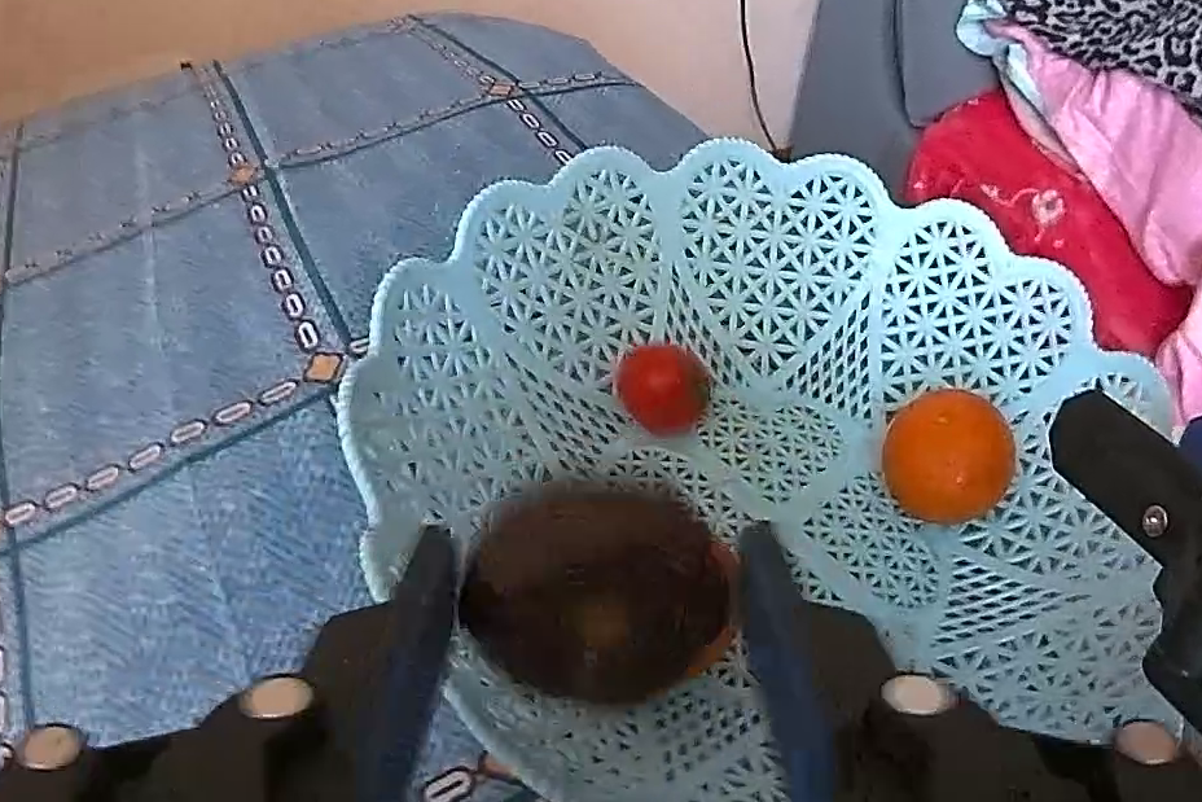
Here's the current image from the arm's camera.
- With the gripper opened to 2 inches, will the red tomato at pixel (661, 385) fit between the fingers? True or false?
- true
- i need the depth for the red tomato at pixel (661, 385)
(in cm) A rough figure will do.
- 22 centimetres
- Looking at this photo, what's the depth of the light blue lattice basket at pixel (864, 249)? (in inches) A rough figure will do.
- 10 inches
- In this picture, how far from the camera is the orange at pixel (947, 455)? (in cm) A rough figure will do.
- 20 centimetres
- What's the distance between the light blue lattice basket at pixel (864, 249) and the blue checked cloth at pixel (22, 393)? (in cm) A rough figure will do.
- 29 centimetres
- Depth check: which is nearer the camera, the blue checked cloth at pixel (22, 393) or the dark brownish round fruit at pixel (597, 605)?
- the dark brownish round fruit
